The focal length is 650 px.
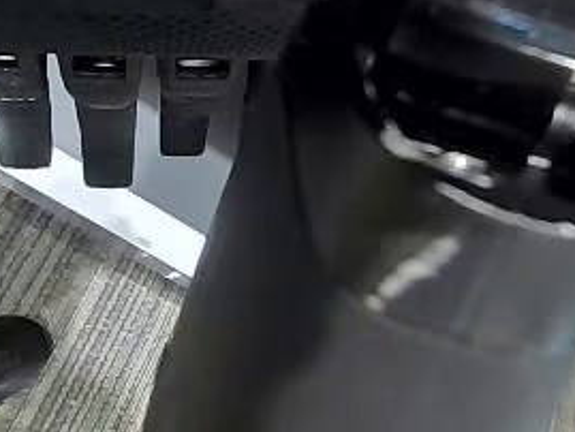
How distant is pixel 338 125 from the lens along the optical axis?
61 mm

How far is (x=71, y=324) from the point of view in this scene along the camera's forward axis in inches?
25.62

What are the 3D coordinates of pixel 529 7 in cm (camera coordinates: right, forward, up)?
(2.2, 6.2, 2.0)

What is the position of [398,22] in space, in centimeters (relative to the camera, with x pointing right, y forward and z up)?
(1.0, 6.0, 1.8)

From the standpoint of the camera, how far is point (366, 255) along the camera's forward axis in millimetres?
60

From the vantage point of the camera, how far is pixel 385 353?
0.204 ft

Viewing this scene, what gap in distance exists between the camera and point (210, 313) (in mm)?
74

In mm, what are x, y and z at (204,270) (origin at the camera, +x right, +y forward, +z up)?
(-10, 77, -6)

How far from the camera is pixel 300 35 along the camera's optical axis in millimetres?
66

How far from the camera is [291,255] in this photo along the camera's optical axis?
0.064 m

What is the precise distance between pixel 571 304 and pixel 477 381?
0.011 m

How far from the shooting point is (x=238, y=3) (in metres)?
0.068

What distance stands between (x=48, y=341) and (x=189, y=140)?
523 mm

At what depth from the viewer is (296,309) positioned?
0.065 meters

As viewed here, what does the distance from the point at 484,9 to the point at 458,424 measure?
38 mm

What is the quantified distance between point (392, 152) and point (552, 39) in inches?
0.77

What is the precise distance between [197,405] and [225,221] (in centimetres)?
2.1
